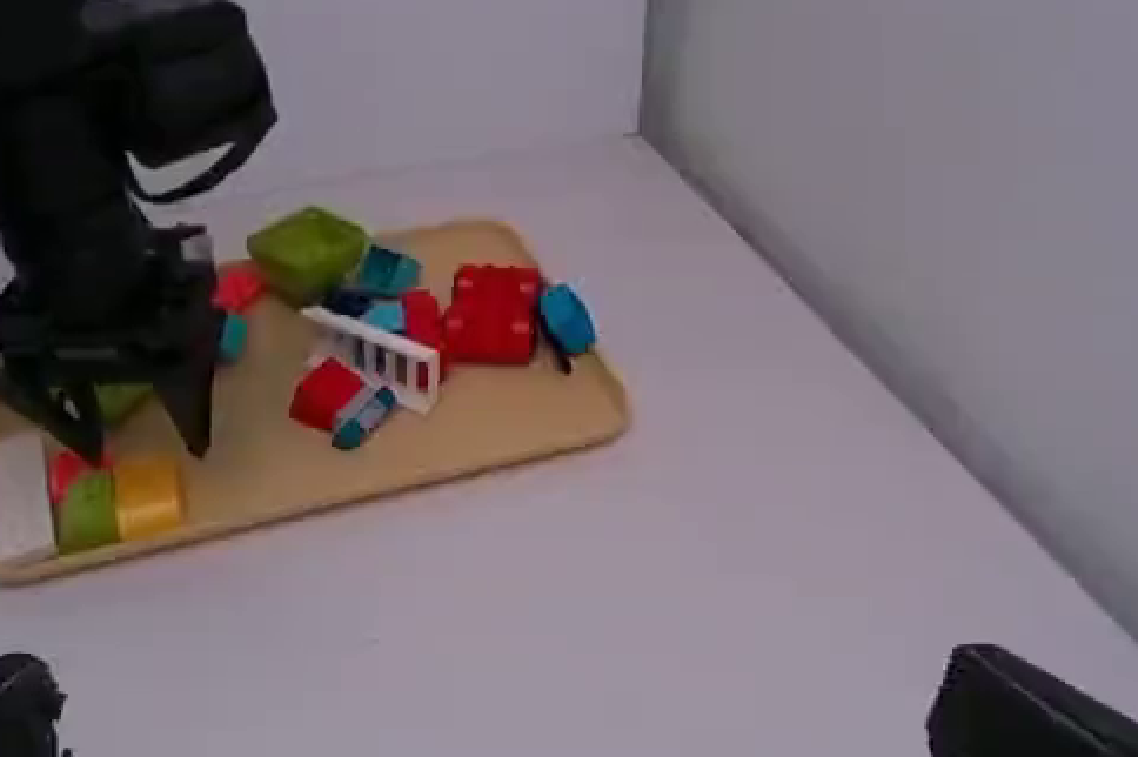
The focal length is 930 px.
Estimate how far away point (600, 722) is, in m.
0.408
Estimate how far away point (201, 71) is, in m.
0.399
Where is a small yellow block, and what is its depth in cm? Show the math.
Pixel: (149, 483)
Opposite edges: (115, 501), (181, 496)
Size in the image = sqrt((181 - 115)^2 + (501 - 496)^2) = 66 px
Actual size ≈ 3.4 cm
Distance from the camera = focal length * actual size / size in the image = 930 * 3.4 / 66 = 47.9 cm
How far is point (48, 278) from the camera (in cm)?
40.6
